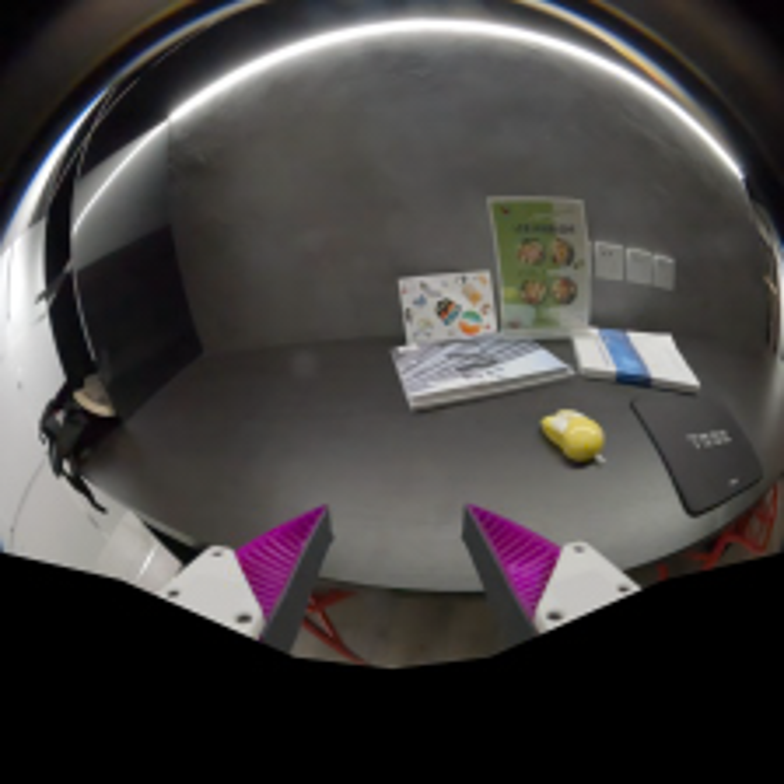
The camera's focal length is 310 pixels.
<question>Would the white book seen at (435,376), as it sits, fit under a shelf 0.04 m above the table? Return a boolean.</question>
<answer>True</answer>
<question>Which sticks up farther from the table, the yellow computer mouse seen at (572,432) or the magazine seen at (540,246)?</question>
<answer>The magazine.</answer>
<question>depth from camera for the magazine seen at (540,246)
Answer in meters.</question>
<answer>About 0.525 m.</answer>
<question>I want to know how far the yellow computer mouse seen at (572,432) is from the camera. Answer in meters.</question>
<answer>About 0.328 m.</answer>
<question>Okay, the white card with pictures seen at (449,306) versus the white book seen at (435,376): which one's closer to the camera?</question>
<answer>The white book.</answer>
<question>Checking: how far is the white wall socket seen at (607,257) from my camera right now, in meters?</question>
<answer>About 0.551 m.</answer>
